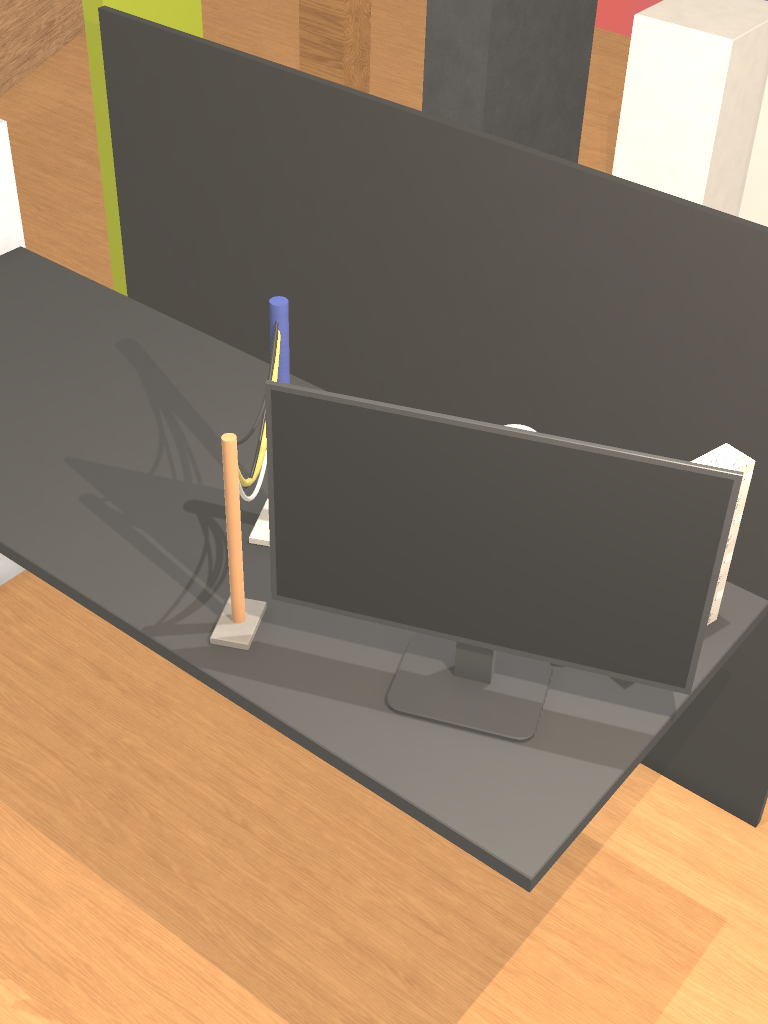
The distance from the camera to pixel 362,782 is 189 cm.
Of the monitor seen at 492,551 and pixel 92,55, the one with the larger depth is pixel 92,55.
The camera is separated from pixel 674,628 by 182 cm.
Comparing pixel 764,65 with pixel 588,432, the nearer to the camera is pixel 588,432.
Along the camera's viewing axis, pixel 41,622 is 332 cm out.
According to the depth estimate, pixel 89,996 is 254 cm from the camera.
